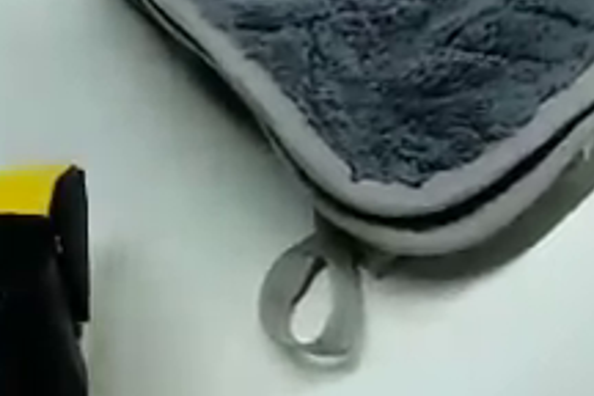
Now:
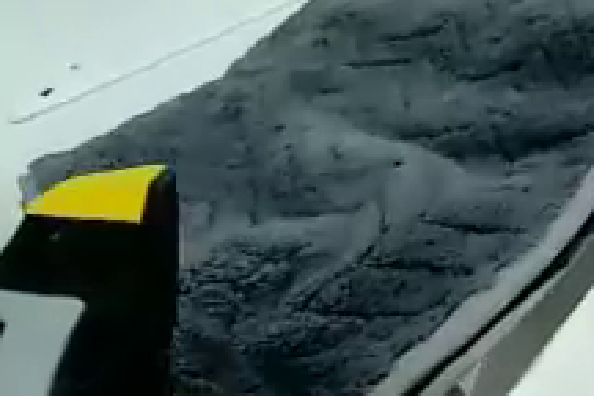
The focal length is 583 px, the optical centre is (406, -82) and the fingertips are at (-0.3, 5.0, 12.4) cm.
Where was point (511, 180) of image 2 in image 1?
out of view
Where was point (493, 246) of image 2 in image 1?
out of view
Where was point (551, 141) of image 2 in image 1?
out of view
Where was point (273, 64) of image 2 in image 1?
out of view
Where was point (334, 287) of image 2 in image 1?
[479, 25]
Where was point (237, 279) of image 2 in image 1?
[376, 9]
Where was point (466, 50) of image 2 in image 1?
out of view
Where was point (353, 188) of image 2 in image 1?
out of view
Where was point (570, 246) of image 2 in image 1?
out of view
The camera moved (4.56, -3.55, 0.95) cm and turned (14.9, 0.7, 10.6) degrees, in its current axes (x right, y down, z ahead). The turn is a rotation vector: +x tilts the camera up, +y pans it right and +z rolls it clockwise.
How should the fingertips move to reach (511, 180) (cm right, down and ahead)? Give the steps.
Match in image 1: out of view, so can't triangulate
Estimated depth ≈ 16.8 cm
Right of the camera ≈ 3.3 cm
Down from the camera ≈ 8.2 cm
Offset = (right, down, depth) - fingertips = (3.3, 8.2, 16.8) - (-0.3, 5.0, 12.4) = (3.6, 3.2, 4.4) cm
Between the fingers? no
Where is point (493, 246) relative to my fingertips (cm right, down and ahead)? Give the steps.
Match in image 1: out of view, so can't triangulate
Estimated depth ≈ 14.4 cm
Right of the camera ≈ 2.4 cm
Down from the camera ≈ 9.2 cm
Offset = (right, down, depth) - fingertips = (2.4, 9.2, 14.4) - (-0.3, 5.0, 12.4) = (2.7, 4.2, 2.0) cm
Between the fingers? no
